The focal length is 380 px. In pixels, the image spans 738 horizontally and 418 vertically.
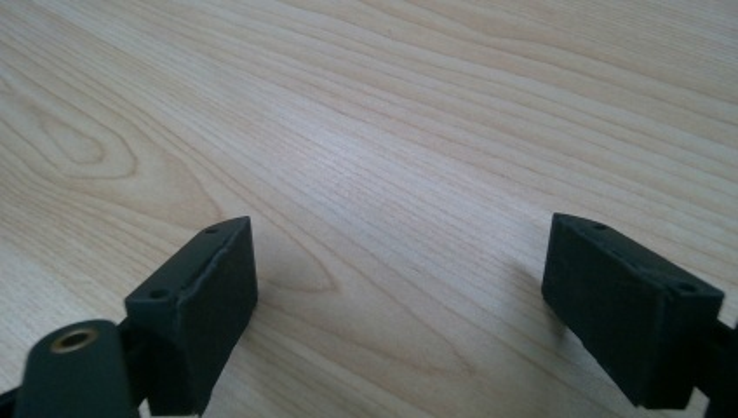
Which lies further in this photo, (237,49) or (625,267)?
(237,49)

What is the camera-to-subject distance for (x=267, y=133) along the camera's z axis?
0.427ft

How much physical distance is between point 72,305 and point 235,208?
5.0 cm

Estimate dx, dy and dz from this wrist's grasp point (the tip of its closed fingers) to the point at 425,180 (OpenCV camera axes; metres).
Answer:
(0.010, -0.016, 0.009)

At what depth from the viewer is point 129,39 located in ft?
0.508

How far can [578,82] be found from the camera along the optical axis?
0.466 feet

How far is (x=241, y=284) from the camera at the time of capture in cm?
8.0

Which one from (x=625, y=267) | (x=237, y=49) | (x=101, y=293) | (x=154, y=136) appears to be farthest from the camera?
(x=237, y=49)

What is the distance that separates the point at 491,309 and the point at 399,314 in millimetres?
25

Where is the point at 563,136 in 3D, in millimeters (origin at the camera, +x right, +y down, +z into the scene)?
(67, -25, 130)

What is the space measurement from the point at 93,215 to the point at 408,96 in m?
0.110

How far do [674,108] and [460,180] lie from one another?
8.7 cm

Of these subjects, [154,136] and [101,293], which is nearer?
[101,293]

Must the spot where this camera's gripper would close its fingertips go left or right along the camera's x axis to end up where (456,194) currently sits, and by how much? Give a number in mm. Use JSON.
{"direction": "right", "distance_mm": 19}

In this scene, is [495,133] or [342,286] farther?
[495,133]

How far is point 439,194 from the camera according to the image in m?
0.119

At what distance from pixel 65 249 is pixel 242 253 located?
0.067 metres

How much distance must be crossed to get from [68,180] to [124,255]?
36 mm

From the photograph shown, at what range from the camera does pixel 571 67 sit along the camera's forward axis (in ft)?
0.479

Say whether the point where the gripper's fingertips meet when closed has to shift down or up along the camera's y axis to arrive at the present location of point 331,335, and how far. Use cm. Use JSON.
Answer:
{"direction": "down", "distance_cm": 2.6}

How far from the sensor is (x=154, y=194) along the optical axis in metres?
0.119

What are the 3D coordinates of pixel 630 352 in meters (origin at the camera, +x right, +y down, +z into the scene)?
(0.044, 0.024, 0.064)

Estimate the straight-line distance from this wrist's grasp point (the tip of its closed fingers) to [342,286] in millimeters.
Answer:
23

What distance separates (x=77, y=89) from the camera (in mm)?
140

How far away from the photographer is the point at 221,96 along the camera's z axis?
138 millimetres

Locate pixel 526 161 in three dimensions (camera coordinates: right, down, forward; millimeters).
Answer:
(53, -16, 126)

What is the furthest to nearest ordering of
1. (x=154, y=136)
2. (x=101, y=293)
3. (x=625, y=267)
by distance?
(x=154, y=136) → (x=101, y=293) → (x=625, y=267)
